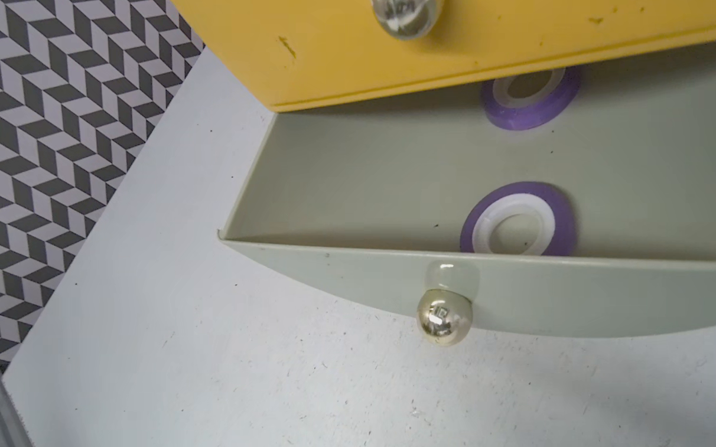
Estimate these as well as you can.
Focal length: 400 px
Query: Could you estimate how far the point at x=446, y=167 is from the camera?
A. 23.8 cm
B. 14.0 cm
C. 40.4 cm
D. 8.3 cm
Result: A.
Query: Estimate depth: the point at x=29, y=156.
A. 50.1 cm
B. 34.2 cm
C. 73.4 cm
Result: A.
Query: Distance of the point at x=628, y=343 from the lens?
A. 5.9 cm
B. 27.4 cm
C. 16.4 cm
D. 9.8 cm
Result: C.
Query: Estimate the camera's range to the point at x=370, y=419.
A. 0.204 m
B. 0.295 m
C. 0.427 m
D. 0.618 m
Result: A.
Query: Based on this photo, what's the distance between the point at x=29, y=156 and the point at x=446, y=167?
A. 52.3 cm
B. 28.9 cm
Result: A.
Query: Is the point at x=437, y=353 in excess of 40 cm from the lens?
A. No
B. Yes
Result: A.
